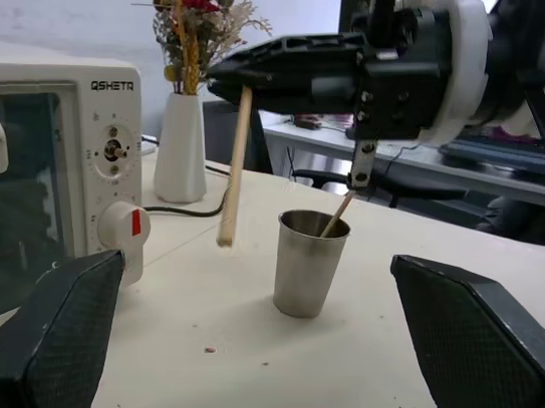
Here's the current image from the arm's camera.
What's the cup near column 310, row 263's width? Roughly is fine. From the image, the width of the cup near column 310, row 263 is estimated at 53 millimetres.
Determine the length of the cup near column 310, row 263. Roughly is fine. Based on the photo, the length of the cup near column 310, row 263 is estimated at 100 millimetres.
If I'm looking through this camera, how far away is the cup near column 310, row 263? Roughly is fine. The cup near column 310, row 263 lies at roughly 336 millimetres from the camera.
